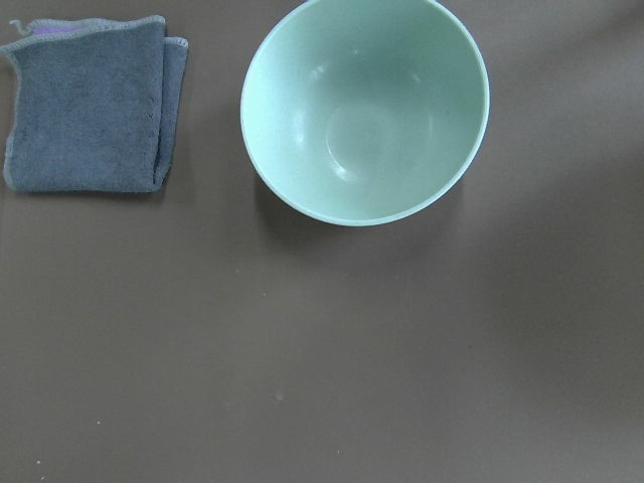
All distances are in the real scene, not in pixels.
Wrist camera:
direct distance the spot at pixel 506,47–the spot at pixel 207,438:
32 cm
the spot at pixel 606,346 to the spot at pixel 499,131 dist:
14 cm
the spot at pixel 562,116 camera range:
29 cm
